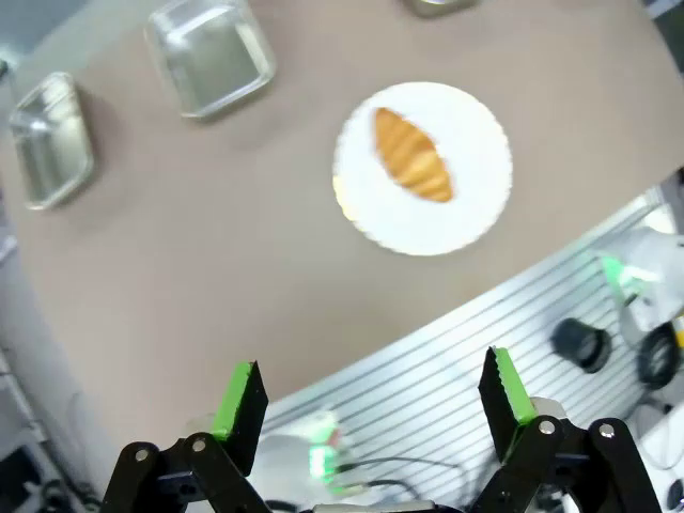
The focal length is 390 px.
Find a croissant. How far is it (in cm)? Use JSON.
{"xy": [412, 160], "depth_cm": 44.2}
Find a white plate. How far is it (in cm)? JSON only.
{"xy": [412, 224], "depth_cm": 48.3}
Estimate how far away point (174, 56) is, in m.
0.459
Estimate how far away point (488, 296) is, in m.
0.657
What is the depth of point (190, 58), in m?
0.461
